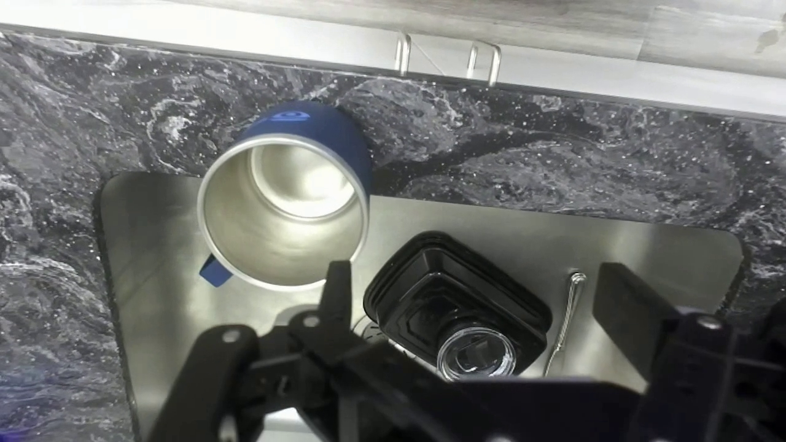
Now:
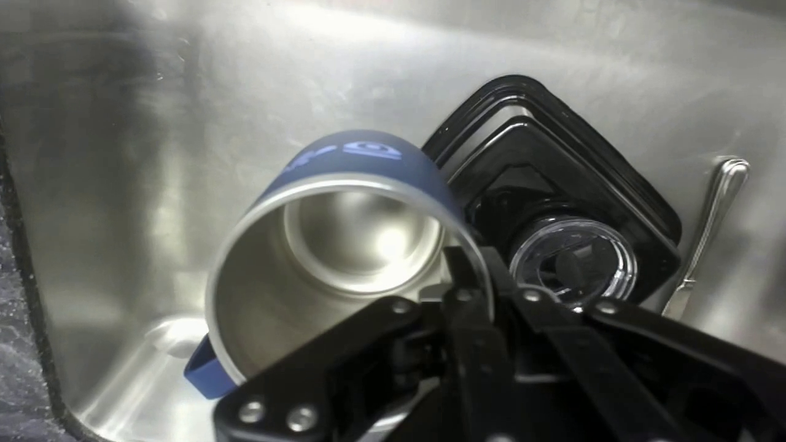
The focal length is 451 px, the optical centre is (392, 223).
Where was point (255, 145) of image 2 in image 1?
hidden
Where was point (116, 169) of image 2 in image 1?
[167, 305]
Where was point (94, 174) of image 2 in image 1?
[156, 316]
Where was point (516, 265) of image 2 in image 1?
[442, 355]
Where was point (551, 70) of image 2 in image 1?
[456, 227]
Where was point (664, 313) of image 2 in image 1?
[550, 365]
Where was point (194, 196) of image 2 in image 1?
[219, 312]
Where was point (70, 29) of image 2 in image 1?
[146, 239]
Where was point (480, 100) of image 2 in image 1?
[411, 248]
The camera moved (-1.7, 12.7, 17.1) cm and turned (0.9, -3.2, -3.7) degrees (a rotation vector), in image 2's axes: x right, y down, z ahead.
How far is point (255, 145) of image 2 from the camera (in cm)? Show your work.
Same point in image 1: hidden, so can't triangulate
Depth ≈ 36.3 cm
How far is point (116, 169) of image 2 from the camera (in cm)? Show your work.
Same point in image 1: (167, 305)
Lens distortion: small
Without the rotation = (167, 305) rotated by (-0.9, 3.2, 3.7) degrees = (192, 297)
Parallax in y = 297 − 169 = 128 px
Pixels from centre = 297 − 223 = 74 px
Depth = (focal length × move down − pixels from centre × move ahead) ÷ parallax = (451 × 12.7 − 74 × 17.1) ÷ 128 = (5727.7 − 1265.4) ÷ 128 = 4462.3 ÷ 128 = 34.9 cm
